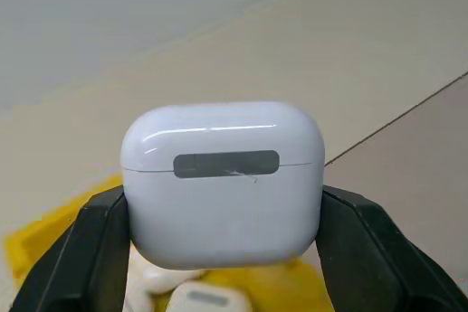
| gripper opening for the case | 4.8 centimeters. |
